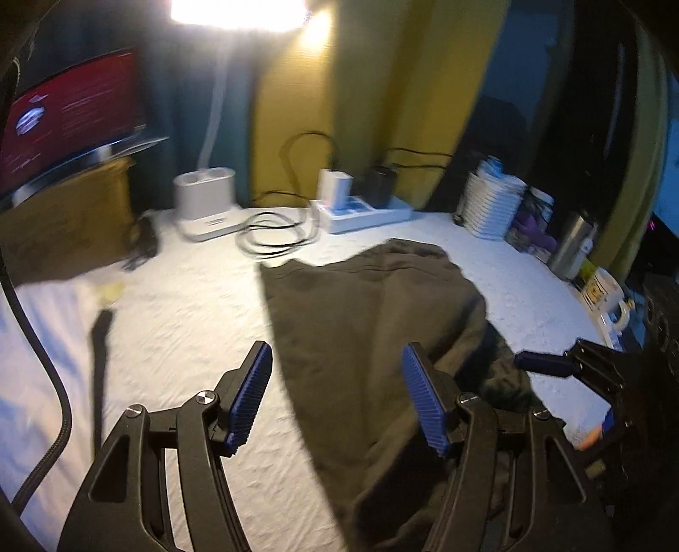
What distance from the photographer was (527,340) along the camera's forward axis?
28.5 centimetres

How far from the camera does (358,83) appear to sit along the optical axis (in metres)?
0.312

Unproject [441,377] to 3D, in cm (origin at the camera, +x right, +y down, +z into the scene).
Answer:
(3.9, 3.6, 8.7)

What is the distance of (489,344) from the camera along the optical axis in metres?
0.240

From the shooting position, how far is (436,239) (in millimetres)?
449

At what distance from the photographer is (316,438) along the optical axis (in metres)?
0.165

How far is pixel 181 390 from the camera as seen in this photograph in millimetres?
174

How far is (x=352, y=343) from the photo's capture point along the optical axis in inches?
8.83

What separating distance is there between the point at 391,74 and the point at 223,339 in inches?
17.85

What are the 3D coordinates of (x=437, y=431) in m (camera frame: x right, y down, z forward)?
(0.031, 0.047, 0.067)

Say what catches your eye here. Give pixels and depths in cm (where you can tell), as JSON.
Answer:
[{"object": "white textured cover", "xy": [178, 323], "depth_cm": 22.3}, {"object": "brown box", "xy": [64, 221]}, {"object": "metal tumbler", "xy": [573, 242]}, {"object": "power strip", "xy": [365, 212], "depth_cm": 42.2}, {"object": "white ribbed container", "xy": [492, 204], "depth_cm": 43.4}, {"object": "mug", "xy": [607, 297]}]

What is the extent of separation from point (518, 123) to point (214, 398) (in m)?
0.735

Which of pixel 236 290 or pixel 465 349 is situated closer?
pixel 465 349

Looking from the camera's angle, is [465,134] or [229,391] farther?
[465,134]

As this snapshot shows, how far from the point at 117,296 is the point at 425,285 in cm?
35.3

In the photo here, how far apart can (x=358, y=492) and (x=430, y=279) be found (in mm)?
225

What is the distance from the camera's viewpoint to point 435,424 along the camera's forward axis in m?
0.069
